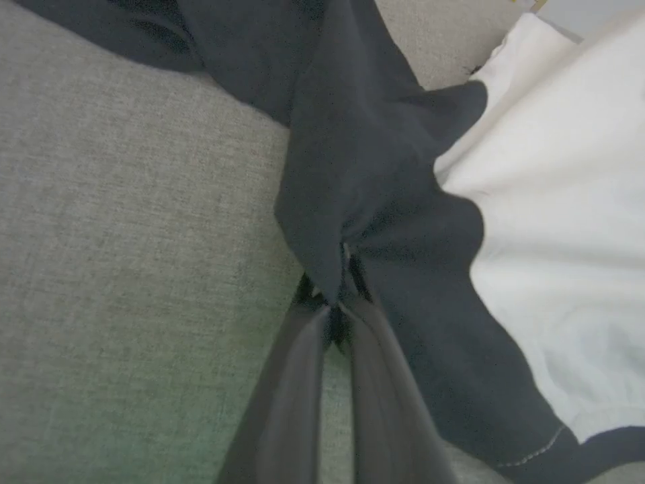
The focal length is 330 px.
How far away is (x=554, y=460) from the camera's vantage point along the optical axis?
0.445 ft

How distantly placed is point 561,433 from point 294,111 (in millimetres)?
184

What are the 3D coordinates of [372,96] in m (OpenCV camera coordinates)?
(0.024, -0.070, 0.156)

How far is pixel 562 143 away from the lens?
0.177 meters

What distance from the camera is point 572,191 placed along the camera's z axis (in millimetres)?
170

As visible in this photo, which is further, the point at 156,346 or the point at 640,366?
the point at 640,366

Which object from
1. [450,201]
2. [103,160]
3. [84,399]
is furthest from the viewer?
[450,201]

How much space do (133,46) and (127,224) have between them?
3.50 inches

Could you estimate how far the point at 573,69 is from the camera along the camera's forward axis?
18.8 centimetres

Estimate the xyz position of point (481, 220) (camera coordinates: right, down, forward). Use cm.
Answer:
(7.1, -1.0, 14.7)

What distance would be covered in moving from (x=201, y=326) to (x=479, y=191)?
136 mm

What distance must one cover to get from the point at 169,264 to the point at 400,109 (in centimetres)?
12.4

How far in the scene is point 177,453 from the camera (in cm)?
10.5

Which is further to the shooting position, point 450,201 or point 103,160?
point 450,201

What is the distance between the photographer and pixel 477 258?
0.149m

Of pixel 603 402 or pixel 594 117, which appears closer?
pixel 603 402

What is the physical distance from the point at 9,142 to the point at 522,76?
26.0cm

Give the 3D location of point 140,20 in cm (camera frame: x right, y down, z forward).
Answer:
(-8.6, -10.4, 14.8)

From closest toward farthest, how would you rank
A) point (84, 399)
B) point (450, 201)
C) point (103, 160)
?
point (84, 399), point (103, 160), point (450, 201)

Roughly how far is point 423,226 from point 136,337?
11.6 centimetres

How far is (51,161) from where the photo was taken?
12.2cm

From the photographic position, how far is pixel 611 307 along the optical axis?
0.160 m

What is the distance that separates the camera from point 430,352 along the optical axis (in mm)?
127
